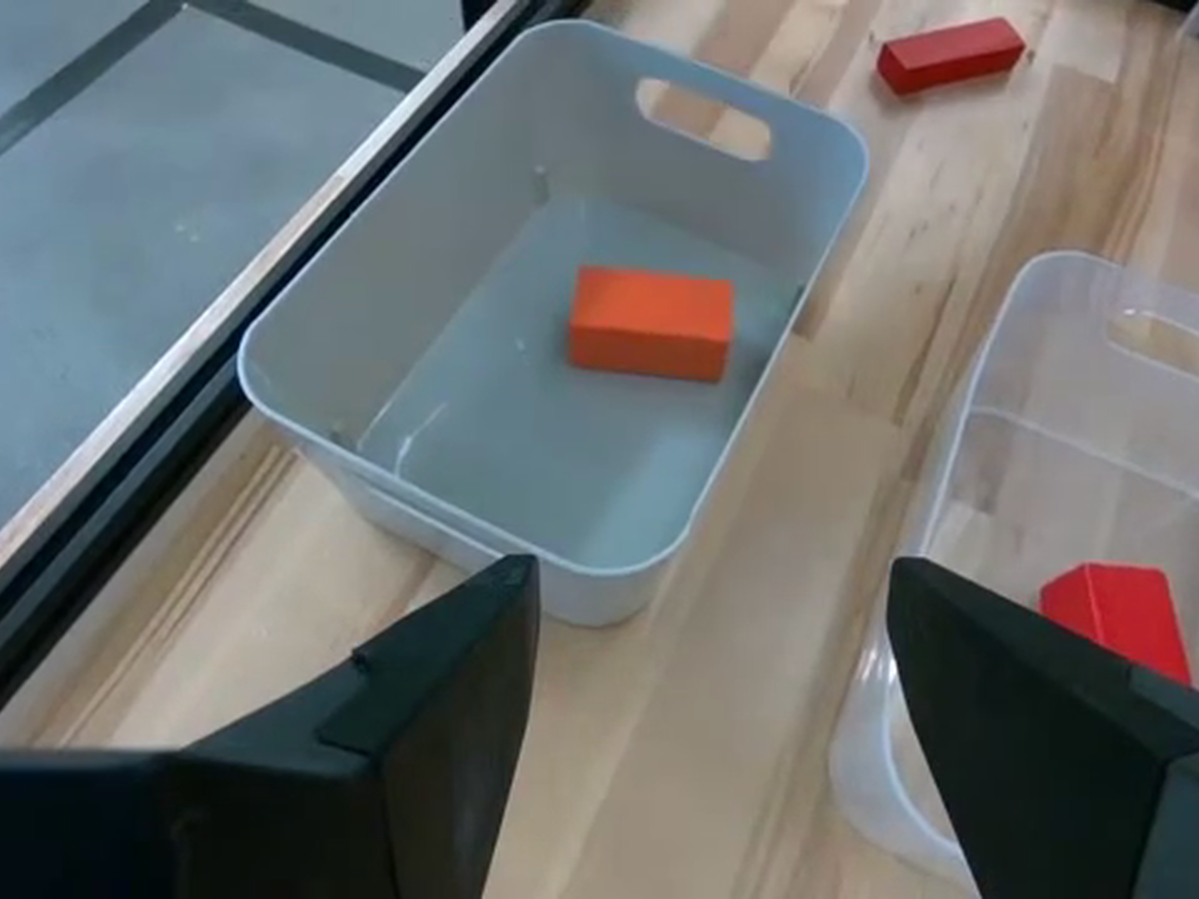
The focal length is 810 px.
- With a horizontal ruler's zero at the left edge of the photo, which has the smaller reading, the red block at column 1112, row 613 or the orange block at column 650, row 320?
- The orange block.
- Which way would a fan aimed from the orange block at column 650, row 320 at the red block at column 1112, row 613 push the air, left or right as seen by the camera?
- Right.
- If the robot collected items in top-down order as shown in the photo, which of the red block at column 1112, row 613 or the orange block at column 650, row 320 would be collected earlier?
- The orange block.
